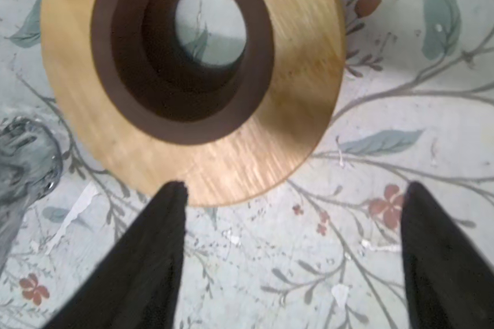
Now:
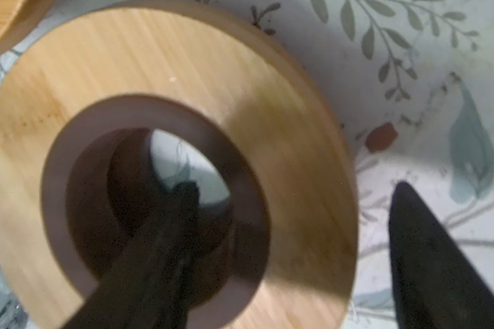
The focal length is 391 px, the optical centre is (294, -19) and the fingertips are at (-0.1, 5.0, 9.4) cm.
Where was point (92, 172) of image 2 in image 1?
[131, 14]
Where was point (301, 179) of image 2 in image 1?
[301, 5]
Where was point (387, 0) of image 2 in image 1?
out of view
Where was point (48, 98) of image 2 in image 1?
out of view
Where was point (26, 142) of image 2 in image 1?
out of view
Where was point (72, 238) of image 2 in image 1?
[114, 62]
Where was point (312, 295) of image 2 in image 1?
[304, 100]
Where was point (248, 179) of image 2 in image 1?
[258, 4]
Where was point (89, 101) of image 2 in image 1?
out of view
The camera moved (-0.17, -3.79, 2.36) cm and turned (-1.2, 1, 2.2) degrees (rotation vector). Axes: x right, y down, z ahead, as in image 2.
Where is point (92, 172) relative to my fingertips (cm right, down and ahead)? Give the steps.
Match in image 1: (131, 14)
Lens distortion: small
Corrected for the turn = (131, 14) rotated by (1.2, -1, -2.2) degrees = (124, 12)
Parallax in y = 12 - 172 = -160 px
Pixels from centre = 12 - (-19) = 31 px
Depth = (focal length * move down - pixels from centre * move ahead) / parallax = (391 * (-3.79) - 31 * 2.36) / (-160) = (-1481.89 - 73.16) / (-160) = -1555.05 / (-160) = 9.7 cm
Right of the camera: about -5.0 cm
Down from the camera: about 4.4 cm
Offset = (right, down, depth) - fingertips = (-5.0, 4.4, 9.7) - (-0.1, 5.0, 9.4) = (-4.9, -0.6, 0.3) cm
Would the fingertips close on that exact spot? maybe
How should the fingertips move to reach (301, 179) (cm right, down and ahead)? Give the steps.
Match in image 1: (301, 5)
Lens distortion: small
Corrected for the turn = (301, 5) rotated by (1.2, -1, -2.2) degrees = (295, -3)
Parallax in y = -3 - 179 = -182 px
Pixels from centre = -3 - (-19) = 16 px
Depth = (focal length * move down - pixels from centre * move ahead) / parallax = (391 * (-3.79) - 16 * 2.36) / (-182) = (-1481.89 - 37.76) / (-182) = -1519.65 / (-182) = 8.3 cm
Right of the camera: about 0.2 cm
Down from the camera: about 4.0 cm
Offset = (right, down, depth) - fingertips = (0.2, 4.0, 8.3) - (-0.1, 5.0, 9.4) = (0.3, -1.0, -1.1) cm
Would the fingertips close on that exact spot? maybe
